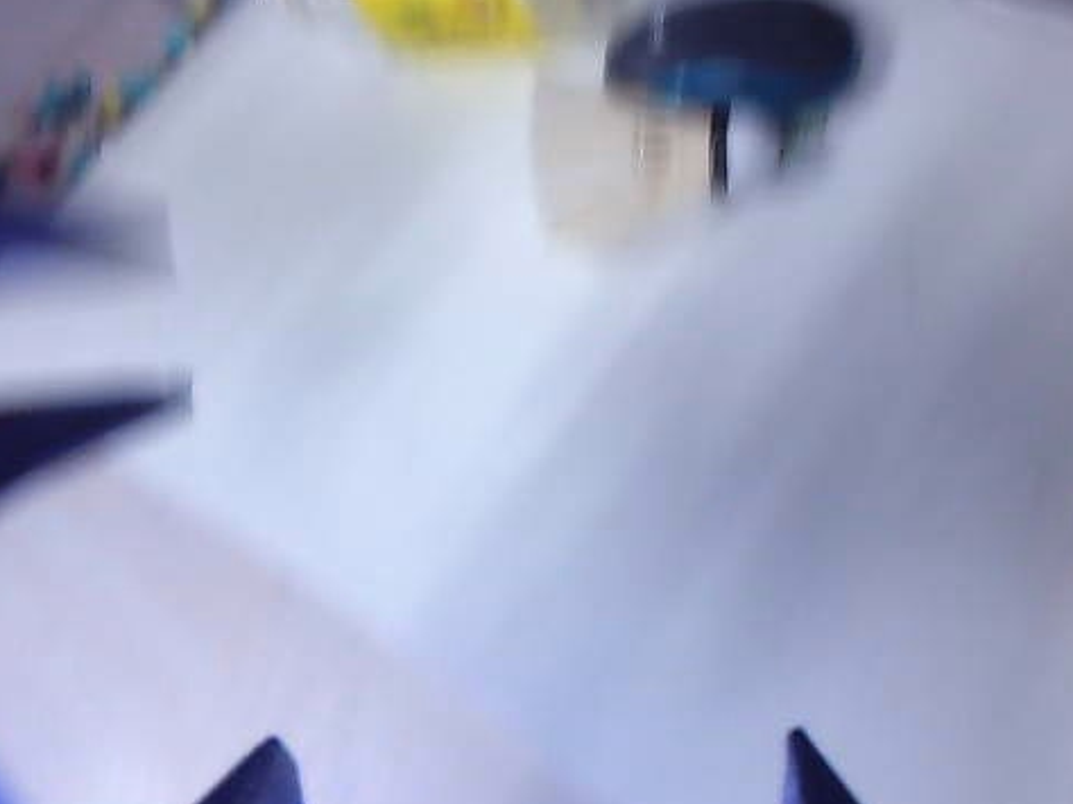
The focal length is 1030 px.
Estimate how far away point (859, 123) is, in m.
0.36
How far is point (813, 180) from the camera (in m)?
0.36
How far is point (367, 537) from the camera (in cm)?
35.5
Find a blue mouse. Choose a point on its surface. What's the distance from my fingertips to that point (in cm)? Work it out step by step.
Where the fingertips would meet: pixel (546, 746), depth ≈ 9.6 cm
Blue mouse: pixel (773, 53), depth ≈ 35.8 cm
Forward = object depth − fingertip depth = 35.8 − 9.6 = 26.2 cm
Right of the fingertips ≈ 5.4 cm
Down from the fingertips ≈ -13.9 cm
Total distance = √(forward² + right² + down²) = √(26.2² + 5.4² + (-13.9)²) = 30.1 cm
